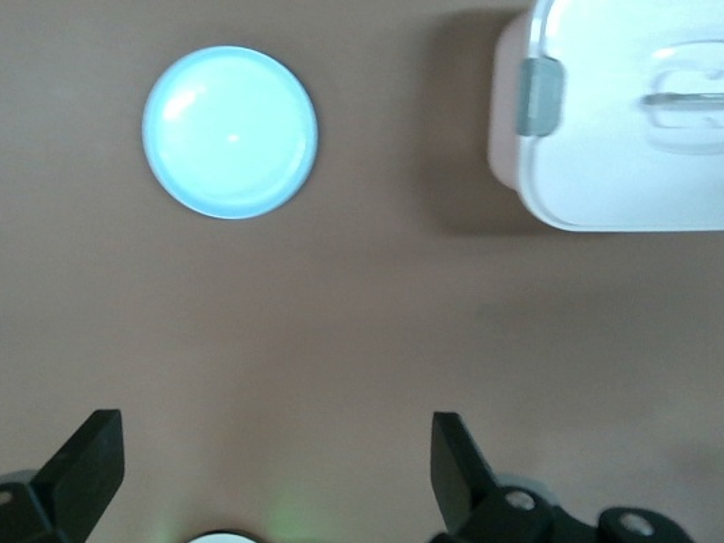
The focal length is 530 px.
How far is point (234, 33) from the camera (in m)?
0.56
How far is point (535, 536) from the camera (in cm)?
9.4
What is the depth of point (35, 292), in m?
0.62
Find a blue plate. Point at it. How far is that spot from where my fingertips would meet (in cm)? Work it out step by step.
Where the fingertips would meet: at (276, 441), depth ≈ 16.4 cm
Blue plate: at (231, 131), depth ≈ 58.0 cm
Ahead = object depth − fingertip depth = 58.0 − 16.4 = 41.6 cm
Right of the fingertips ≈ -7.6 cm
Down from the fingertips ≈ -18.6 cm
Distance = √(ahead² + right² + down²) = √(41.6² + (-7.6)² + (-18.6)²) = 46.2 cm
